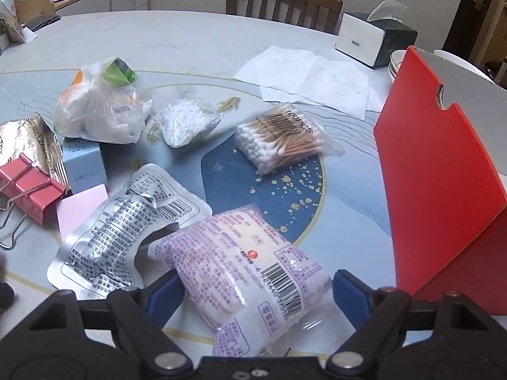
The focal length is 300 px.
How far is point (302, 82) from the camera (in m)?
0.352
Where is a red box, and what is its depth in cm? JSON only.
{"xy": [447, 191], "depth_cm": 15.2}
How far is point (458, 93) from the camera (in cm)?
25.0
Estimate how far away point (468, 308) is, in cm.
7.2
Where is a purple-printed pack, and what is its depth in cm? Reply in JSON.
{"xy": [250, 267], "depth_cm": 12.9}
